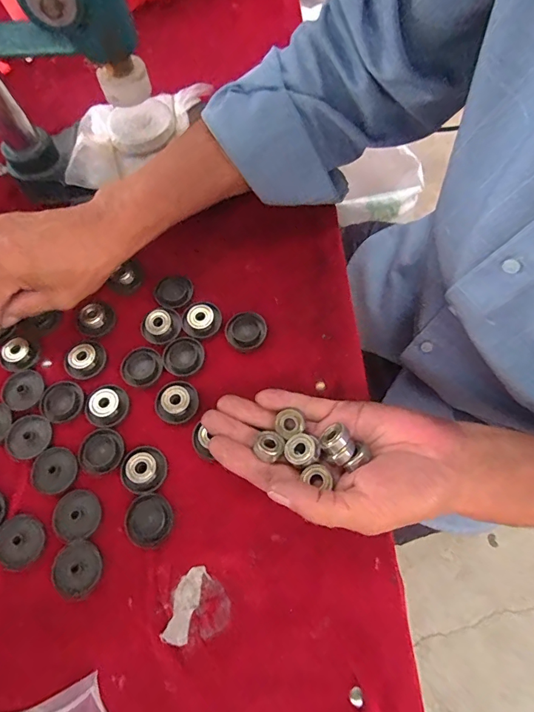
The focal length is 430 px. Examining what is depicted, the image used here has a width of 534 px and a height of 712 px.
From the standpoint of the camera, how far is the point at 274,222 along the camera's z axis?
397 mm

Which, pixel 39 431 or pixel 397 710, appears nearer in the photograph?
pixel 397 710

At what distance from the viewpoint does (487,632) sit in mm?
882

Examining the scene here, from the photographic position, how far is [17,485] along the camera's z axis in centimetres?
31.0

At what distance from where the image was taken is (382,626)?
0.274 meters

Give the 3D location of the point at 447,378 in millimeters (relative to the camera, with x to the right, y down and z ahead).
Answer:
(184, 23, 435)

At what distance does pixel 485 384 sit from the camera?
1.339 feet

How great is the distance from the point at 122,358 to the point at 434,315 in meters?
0.292

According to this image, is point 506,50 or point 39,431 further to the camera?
point 39,431

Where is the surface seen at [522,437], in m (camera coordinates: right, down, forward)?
(0.165, 0.053, 0.276)

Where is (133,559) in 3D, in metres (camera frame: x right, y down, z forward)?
(-0.092, 0.139, 0.291)

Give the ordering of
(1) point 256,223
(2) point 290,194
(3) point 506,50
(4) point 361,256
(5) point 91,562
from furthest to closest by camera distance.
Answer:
(4) point 361,256
(1) point 256,223
(2) point 290,194
(5) point 91,562
(3) point 506,50

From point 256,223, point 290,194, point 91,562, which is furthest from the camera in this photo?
point 256,223

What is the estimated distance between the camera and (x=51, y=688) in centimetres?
25.9

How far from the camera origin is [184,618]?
0.915ft

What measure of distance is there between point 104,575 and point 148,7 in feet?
1.973

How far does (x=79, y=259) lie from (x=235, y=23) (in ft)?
1.256

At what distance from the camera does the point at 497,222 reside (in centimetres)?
28.0

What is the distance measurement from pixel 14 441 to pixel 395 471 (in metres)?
0.275

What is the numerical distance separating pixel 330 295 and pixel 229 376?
112 mm

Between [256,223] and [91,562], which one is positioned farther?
[256,223]

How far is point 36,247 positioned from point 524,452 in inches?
13.88

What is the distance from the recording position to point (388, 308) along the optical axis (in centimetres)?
52.3
